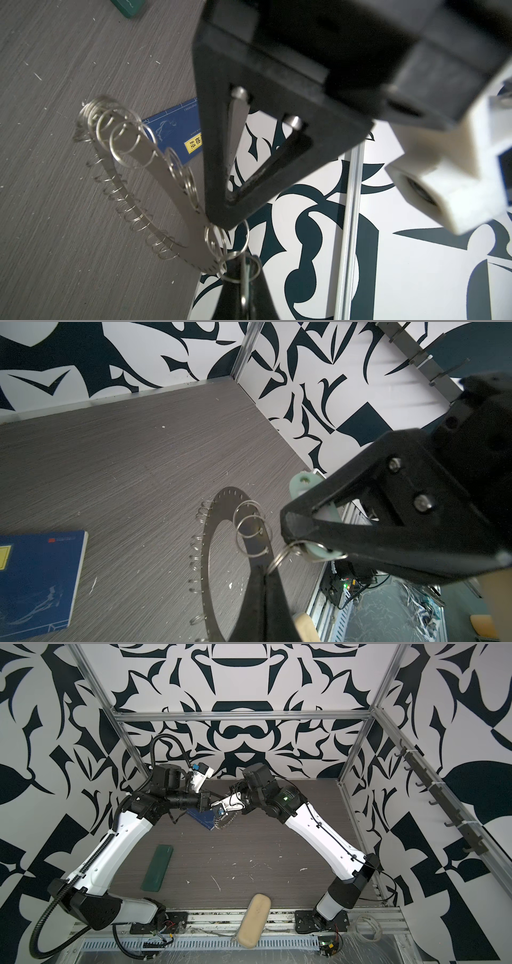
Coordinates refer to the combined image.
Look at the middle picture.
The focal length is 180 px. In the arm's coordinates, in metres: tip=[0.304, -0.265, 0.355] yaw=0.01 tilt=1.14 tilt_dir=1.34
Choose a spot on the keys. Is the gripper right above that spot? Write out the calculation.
Keys: at (303, 485)
Spot straight below the gripper: (176, 602)
Offset right in the image ≈ 0.016 m
Offset up in the image ≈ 0.045 m
Image right, in the arm's axes = (cos(yaw), sin(yaw)) = (cos(0.01), sin(0.01)) = (1.000, 0.010)
Image up, in the arm's axes = (-sin(yaw), cos(yaw)) = (-0.010, 1.000)
Move = offset right * image right + offset up * image up = 0.016 * (1.000, 0.010) + 0.045 * (-0.010, 1.000) = (0.016, 0.045) m
Goal = tip + move = (0.304, -0.265) + (0.016, 0.045) = (0.320, -0.220) m
Length of the move = sqrt(0.016^2 + 0.045^2) = 0.048 m
Lined up (within 0.02 m)? 0.048 >= 0.02, so no
